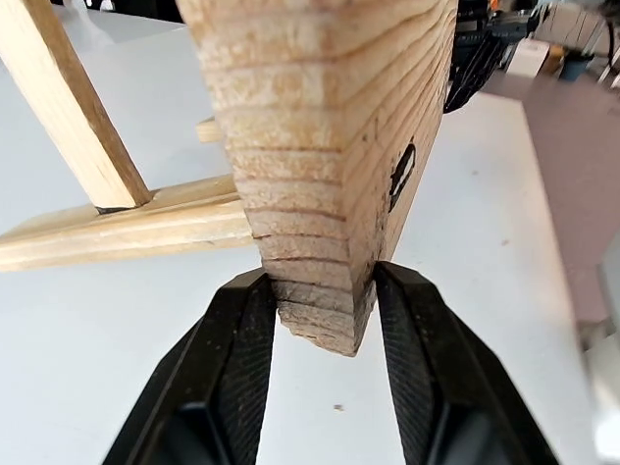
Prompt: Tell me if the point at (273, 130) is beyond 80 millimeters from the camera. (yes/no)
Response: no

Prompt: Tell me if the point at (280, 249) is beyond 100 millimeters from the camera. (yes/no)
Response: no

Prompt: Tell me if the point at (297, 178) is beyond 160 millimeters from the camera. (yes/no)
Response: no

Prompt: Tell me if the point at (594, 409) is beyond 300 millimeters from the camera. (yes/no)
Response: no

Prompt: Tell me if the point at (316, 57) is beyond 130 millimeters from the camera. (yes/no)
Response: no

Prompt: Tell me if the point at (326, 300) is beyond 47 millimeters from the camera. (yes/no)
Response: yes

